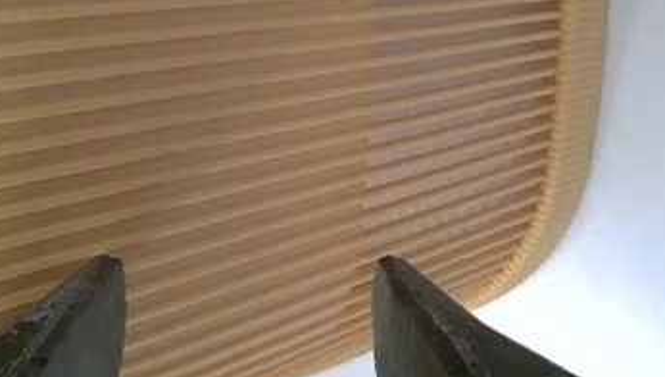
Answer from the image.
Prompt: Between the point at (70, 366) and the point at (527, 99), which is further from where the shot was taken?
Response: The point at (527, 99).

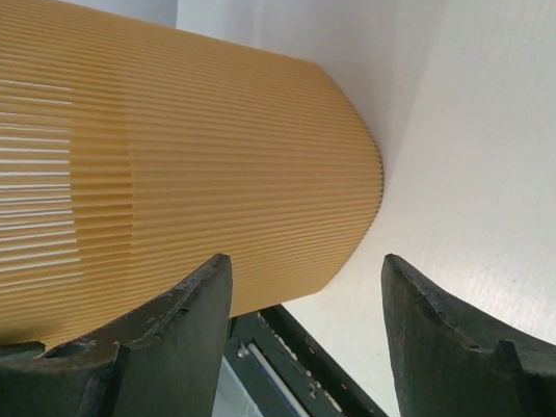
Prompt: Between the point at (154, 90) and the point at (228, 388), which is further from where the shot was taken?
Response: The point at (228, 388).

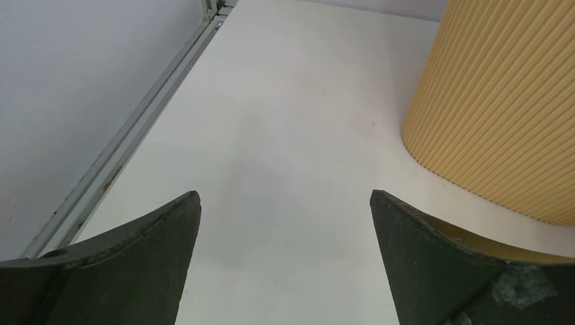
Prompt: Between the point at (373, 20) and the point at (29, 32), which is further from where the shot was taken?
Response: The point at (373, 20).

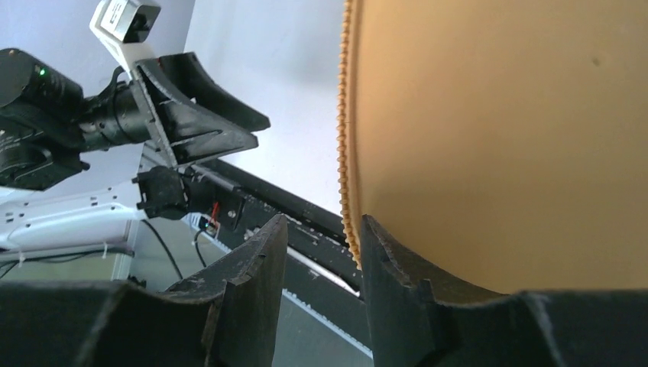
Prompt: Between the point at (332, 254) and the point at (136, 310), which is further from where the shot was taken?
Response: The point at (332, 254).

